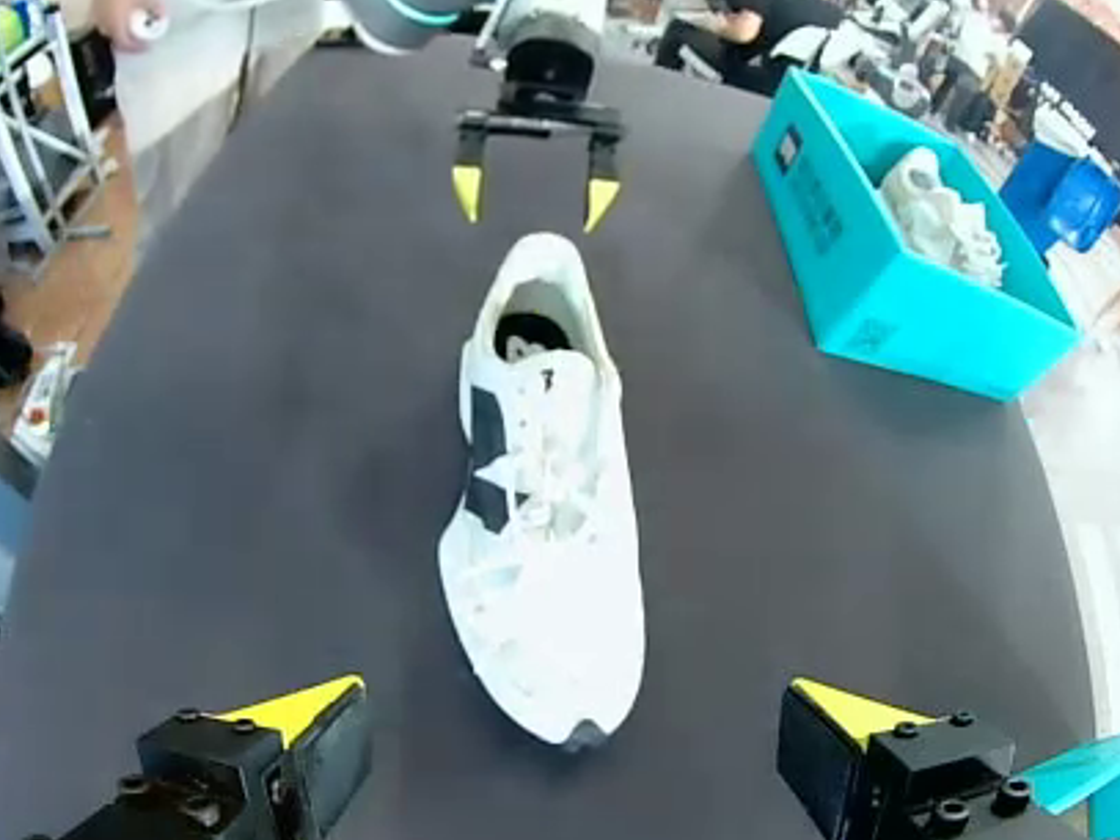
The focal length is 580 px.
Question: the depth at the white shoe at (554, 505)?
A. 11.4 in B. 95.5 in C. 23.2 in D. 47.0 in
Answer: A. 11.4 in

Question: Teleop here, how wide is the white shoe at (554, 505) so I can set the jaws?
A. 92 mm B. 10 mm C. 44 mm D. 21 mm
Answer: A. 92 mm

